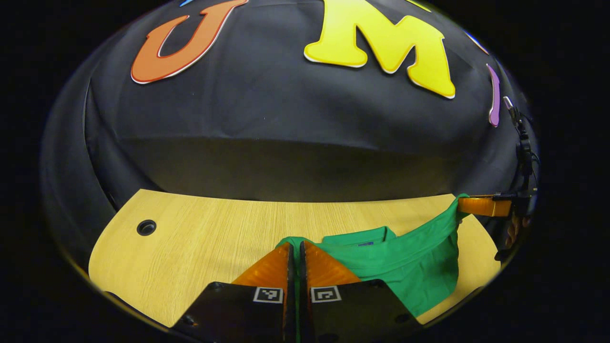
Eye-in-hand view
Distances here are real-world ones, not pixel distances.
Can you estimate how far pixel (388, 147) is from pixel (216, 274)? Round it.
Approx. 51 cm
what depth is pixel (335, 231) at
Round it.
Approx. 34 cm
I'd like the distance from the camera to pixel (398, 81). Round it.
Approx. 24 cm
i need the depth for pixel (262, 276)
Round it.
Approx. 7 cm
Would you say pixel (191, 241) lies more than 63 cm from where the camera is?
No
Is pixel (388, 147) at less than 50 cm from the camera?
Yes
